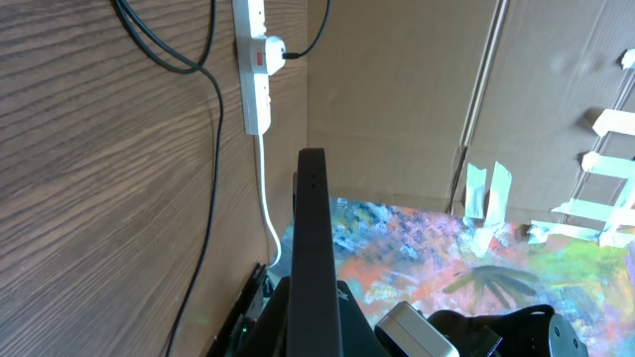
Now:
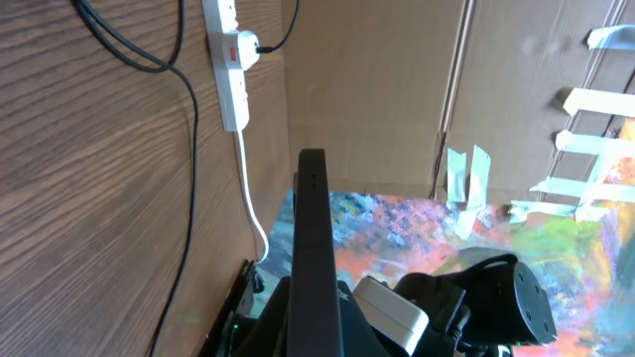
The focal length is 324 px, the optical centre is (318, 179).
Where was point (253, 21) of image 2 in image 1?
[281, 26]
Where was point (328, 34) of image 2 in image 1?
[353, 42]
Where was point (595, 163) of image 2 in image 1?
[624, 187]
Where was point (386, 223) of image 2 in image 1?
[400, 235]
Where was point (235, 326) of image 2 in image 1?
[244, 330]
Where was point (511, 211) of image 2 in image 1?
[530, 231]
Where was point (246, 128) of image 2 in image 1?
[267, 132]
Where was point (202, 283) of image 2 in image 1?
[215, 284]
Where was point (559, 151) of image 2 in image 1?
[585, 172]
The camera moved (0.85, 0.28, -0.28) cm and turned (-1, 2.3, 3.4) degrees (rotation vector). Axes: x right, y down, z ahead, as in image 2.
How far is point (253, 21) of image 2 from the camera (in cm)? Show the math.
In image 1: (281, 26)
Lens distortion: small
Corrected for the turn = (281, 26) rotated by (1, -2.3, -3.4) degrees = (258, 21)
Shift in x = 258 − 253 = 5 px, too small to triangulate
Depth by eye ≈ 61.4 cm
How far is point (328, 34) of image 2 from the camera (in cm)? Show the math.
In image 1: (353, 42)
Lens distortion: small
Corrected for the turn = (353, 42) rotated by (1, -2.3, -3.4) degrees = (332, 34)
Shift in x = 332 − 328 = 4 px, too small to triangulate
Depth by eye ≈ 79.4 cm
